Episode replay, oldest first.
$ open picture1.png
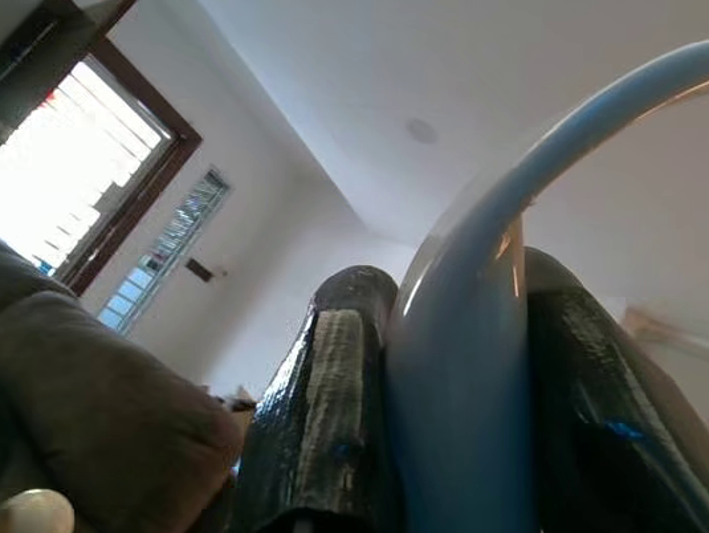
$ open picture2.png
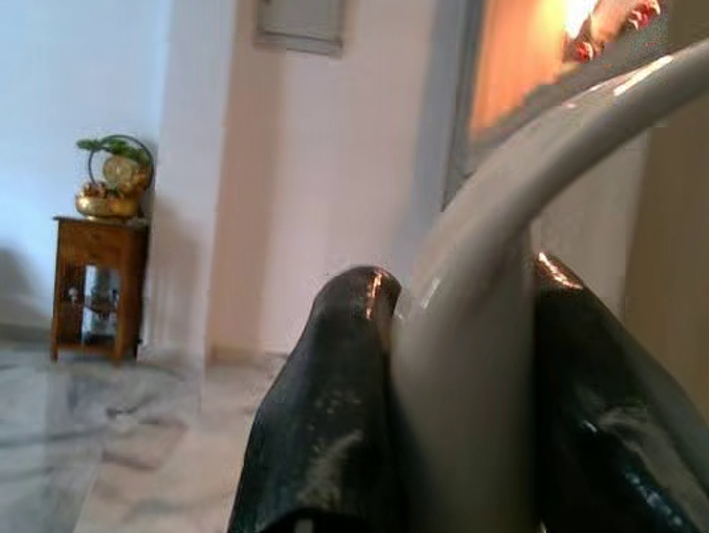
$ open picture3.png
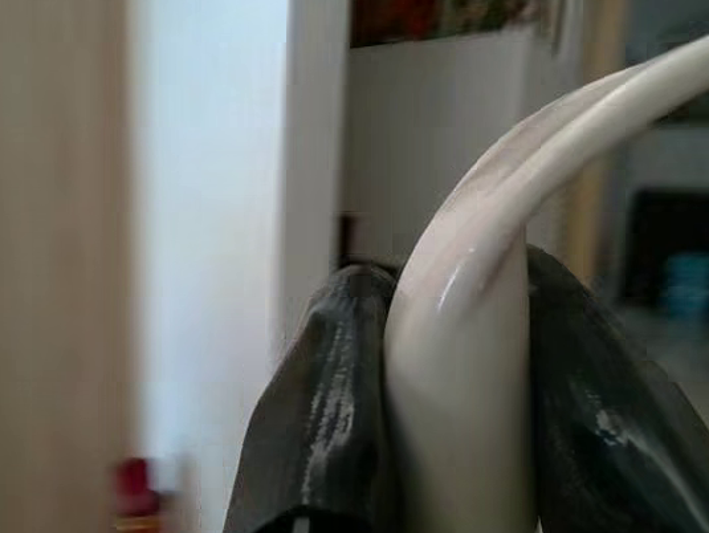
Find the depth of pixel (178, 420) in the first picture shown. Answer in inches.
around 35.2 inches

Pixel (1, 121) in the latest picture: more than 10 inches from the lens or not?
yes

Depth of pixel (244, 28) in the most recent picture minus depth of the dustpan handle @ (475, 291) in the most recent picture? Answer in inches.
around 31.8 inches

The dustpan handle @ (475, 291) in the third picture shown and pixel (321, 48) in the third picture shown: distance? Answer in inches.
around 35.8 inches

